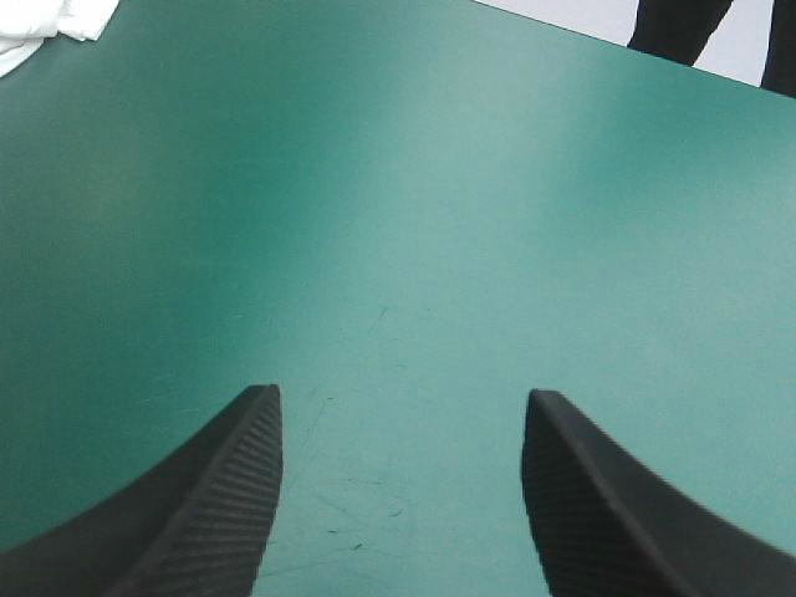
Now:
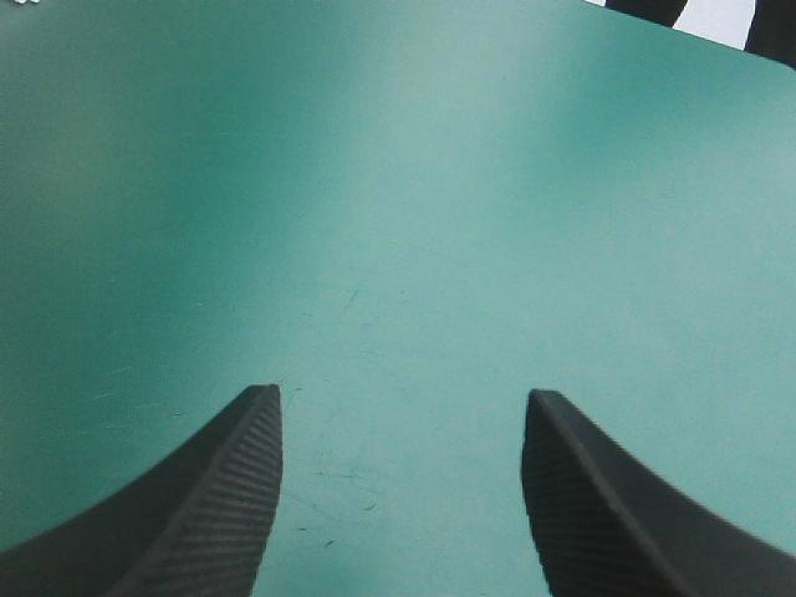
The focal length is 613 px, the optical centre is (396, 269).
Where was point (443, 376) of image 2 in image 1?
[469, 390]
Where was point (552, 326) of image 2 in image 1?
[575, 345]
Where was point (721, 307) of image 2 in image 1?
[742, 331]
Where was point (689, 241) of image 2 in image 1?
[709, 267]
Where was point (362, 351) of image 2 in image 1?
[391, 364]
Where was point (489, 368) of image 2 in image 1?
[513, 384]
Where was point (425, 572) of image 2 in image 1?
[451, 579]
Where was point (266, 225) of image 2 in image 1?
[302, 245]
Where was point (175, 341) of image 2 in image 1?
[216, 350]
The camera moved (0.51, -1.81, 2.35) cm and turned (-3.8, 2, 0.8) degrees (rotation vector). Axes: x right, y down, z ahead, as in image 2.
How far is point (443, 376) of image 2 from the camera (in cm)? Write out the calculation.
Same point in image 1: (469, 390)
Lens distortion: small
Without the rotation = (469, 390) rotated by (3.8, -2, -0.8) degrees = (448, 347)
Shift in y = 347 - 376 = -29 px
Pixels from centre = 347 - 269 = 78 px
Depth = (focal length * move down - pixels from centre * move ahead) / shift = (613 * (-1.81) - 78 * 2.35) / (-29) = (-1109.53 - 183.3) / (-29) = -1292.83 / (-29) = 44.6 cm
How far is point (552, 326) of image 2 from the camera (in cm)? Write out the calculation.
Same point in image 1: (575, 345)
Lens distortion: small
Without the rotation = (575, 345) rotated by (3.8, -2, -0.8) degrees = (552, 301)
Shift in y = 301 - 326 = -25 px
Pixels from centre = 301 - 269 = 32 px
Depth = (focal length * move down - pixels from centre * move ahead) / shift = (613 * (-1.81) - 32 * 2.35) / (-25) = (-1109.53 - 75.2) / (-25) = -1184.73 / (-25) = 47.4 cm
